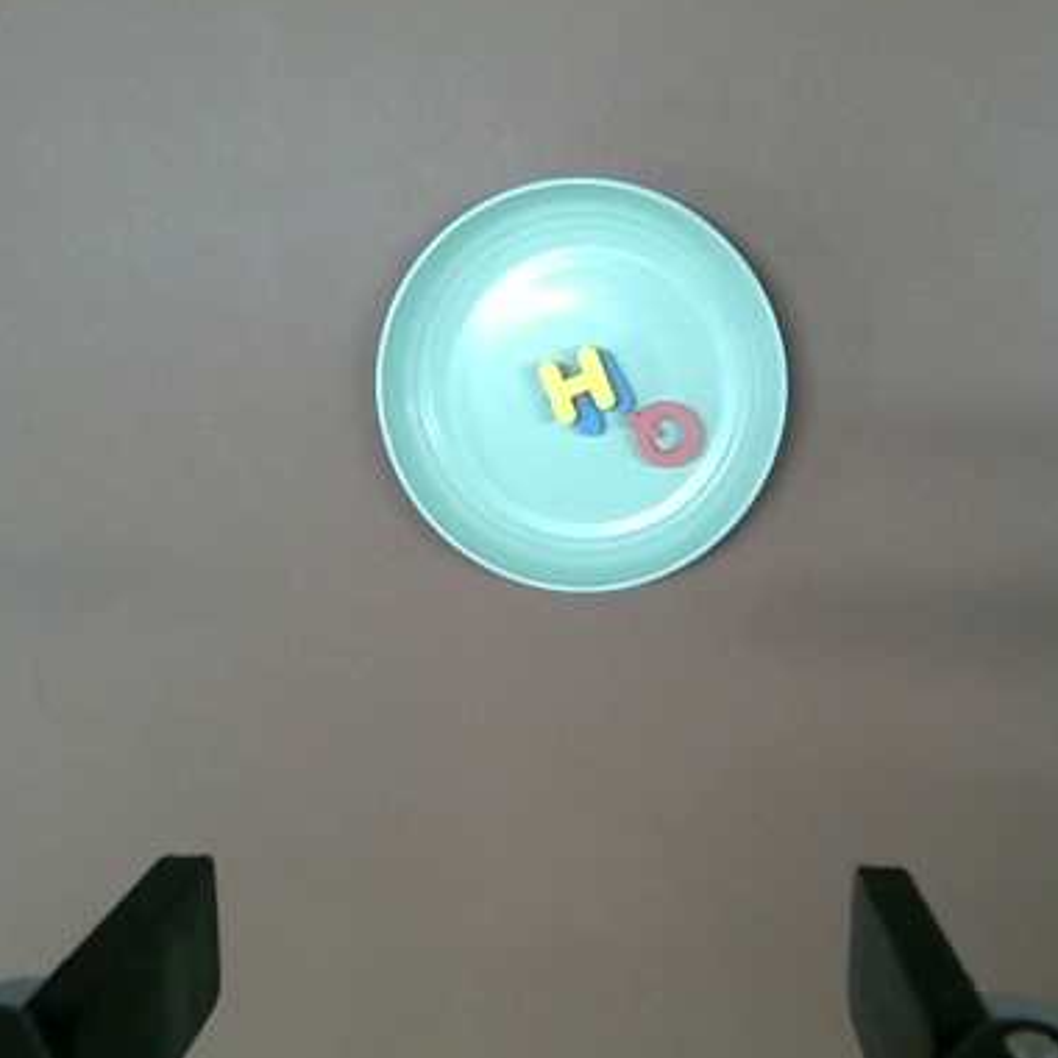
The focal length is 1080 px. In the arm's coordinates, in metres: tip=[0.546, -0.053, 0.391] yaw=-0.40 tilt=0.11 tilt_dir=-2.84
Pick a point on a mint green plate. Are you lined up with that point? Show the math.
Mint green plate: pixel (605, 499)
Going straight down, the gripper lands at: (651, 512)
Gap right in the image ≈ -0.023 m
Gap up in the image ≈ 0.006 m
Image right, in the arm's axes = (cos(yaw), sin(yaw)) = (cos(-0.40), sin(-0.40)) = (0.921, -0.389)
Image up, in the arm's axes = (-sin(yaw), cos(yaw)) = (0.389, 0.921)
Move = gap right × image right + gap up × image up = -0.023 × (0.921, -0.389) + 0.006 × (0.389, 0.921) = (-0.019, 0.014) m
Goal = tip + move = (0.546, -0.053) + (-0.019, 0.014) = (0.527, -0.039) m
Distance to move = √((-0.019)² + 0.014²) = 0.024 m
Lined up (within 0.02 m)? 0.024 ≥ 0.02, so no
